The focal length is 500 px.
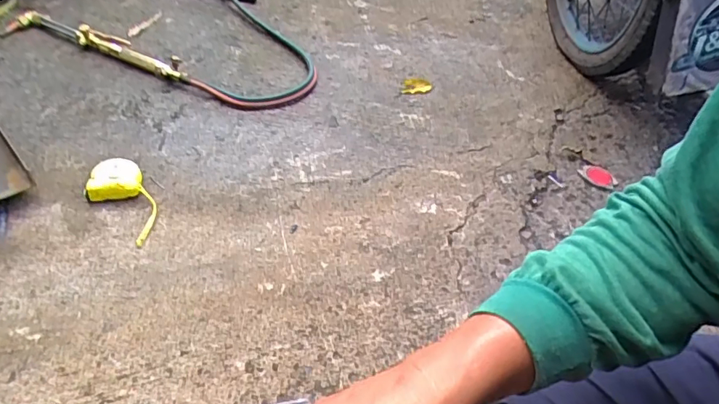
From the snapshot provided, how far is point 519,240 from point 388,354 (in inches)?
13.61

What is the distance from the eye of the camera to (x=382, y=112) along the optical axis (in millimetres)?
1172

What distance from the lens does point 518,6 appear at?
1.926 m

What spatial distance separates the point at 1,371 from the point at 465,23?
159.9cm

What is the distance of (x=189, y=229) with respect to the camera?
2.852 feet

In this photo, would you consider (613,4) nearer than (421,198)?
No

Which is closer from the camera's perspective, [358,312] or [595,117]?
[358,312]

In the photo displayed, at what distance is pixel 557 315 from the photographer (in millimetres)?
313

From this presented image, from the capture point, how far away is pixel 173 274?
788mm

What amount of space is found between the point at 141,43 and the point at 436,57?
0.848 meters

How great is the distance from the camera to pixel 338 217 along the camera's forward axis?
0.905m

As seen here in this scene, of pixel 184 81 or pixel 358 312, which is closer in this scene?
pixel 358 312

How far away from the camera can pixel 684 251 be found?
322 millimetres

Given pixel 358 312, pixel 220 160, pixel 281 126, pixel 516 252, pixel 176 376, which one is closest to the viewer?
pixel 176 376

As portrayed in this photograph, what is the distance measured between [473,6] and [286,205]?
1242 millimetres

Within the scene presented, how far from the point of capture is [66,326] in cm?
70.7

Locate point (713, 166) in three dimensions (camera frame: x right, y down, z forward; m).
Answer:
(0.207, -0.021, 0.293)

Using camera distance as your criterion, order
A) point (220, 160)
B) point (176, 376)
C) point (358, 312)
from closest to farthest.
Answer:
1. point (176, 376)
2. point (358, 312)
3. point (220, 160)

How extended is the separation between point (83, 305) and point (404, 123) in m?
0.739

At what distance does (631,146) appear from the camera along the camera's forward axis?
3.895ft

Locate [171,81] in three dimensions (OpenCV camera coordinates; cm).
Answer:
(-45.3, -29.0, 121.0)

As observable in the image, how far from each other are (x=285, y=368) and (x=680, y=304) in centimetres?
49.7

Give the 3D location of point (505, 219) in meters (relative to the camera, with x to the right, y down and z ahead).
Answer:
(0.272, 0.032, 0.933)
